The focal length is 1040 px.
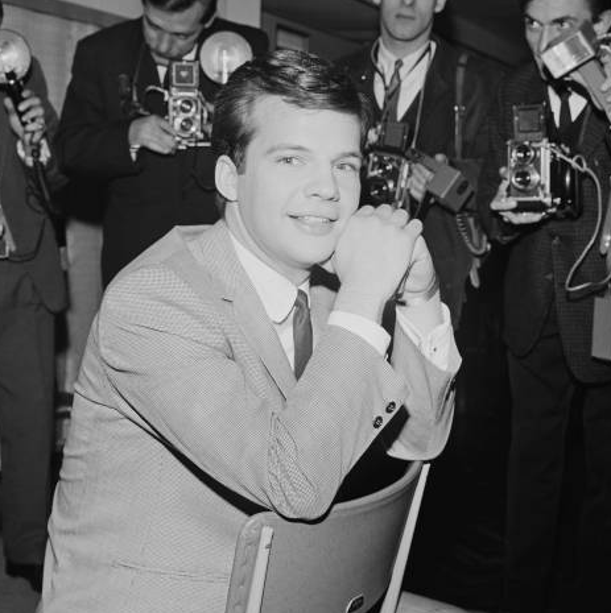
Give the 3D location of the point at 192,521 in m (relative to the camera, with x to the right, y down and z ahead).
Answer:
(-0.16, 0.31, 1.51)

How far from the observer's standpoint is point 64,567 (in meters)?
1.55

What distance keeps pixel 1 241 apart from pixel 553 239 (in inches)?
64.8

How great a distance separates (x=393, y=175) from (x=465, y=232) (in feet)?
1.03

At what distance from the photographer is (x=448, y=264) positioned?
10.8 ft

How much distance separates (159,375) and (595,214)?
65.1 inches

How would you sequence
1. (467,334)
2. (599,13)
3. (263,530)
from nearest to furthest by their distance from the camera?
1. (263,530)
2. (599,13)
3. (467,334)

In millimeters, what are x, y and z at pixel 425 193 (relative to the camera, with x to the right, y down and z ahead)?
(365, -345, 3152)

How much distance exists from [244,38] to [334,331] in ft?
7.11

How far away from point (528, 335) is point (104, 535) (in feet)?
5.25

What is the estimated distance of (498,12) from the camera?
8799 mm

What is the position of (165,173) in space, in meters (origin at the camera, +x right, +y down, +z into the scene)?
(-0.46, -0.44, 3.42)

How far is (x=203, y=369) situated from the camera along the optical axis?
4.75ft

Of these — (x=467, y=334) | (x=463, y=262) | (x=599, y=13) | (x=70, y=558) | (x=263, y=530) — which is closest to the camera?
(x=263, y=530)

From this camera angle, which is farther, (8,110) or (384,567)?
(8,110)

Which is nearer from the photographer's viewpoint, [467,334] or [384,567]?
[384,567]

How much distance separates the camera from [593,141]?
2738 mm

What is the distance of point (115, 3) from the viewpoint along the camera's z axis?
513cm

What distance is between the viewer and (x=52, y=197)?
11.6ft

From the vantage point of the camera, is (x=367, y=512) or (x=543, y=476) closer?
(x=367, y=512)

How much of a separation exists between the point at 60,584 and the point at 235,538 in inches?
10.7

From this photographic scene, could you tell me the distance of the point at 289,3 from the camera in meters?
6.79

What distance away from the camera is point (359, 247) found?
1539 millimetres
